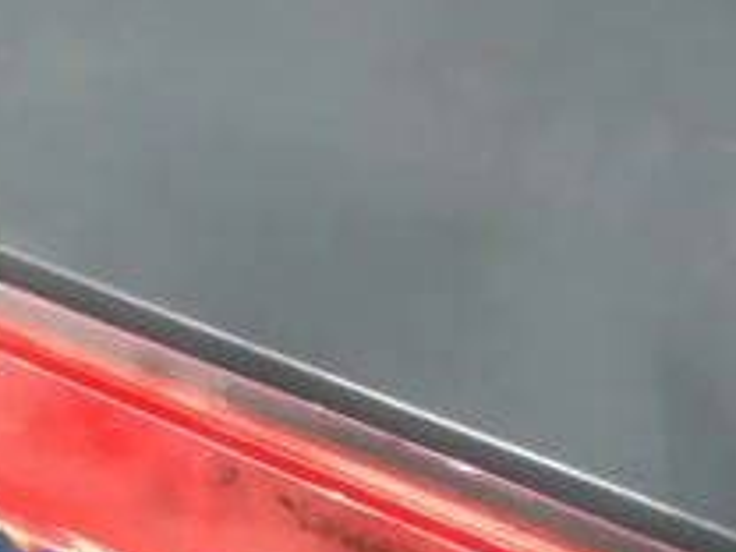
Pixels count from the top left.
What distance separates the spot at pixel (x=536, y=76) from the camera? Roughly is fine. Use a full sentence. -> Measured from the camera, the spot at pixel (x=536, y=76) is 0.23 meters away.
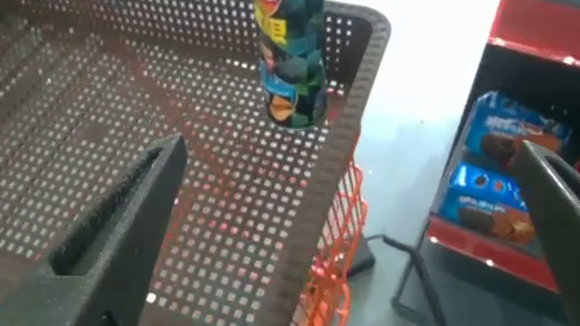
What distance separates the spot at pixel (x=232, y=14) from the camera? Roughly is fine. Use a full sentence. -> Measured from the camera, the spot at pixel (x=232, y=14) is 0.46 meters away.
